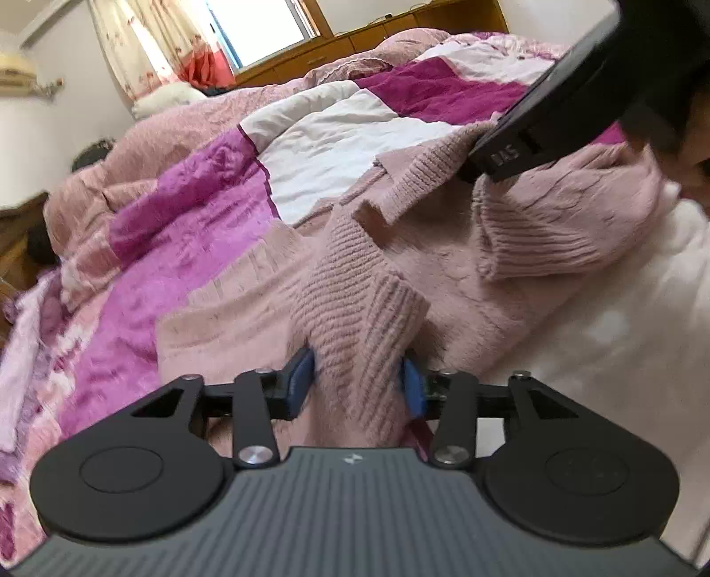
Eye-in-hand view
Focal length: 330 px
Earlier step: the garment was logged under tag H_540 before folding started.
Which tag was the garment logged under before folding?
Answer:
The garment was logged under tag H_540.
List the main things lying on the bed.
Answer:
pink knit garment, patterned bedding
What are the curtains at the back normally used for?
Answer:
blocking light and giving privacy
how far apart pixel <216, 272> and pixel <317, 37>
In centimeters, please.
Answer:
273.2
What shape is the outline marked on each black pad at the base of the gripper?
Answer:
Each outline is a rounded oval.
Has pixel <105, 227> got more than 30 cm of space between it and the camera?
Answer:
Yes.
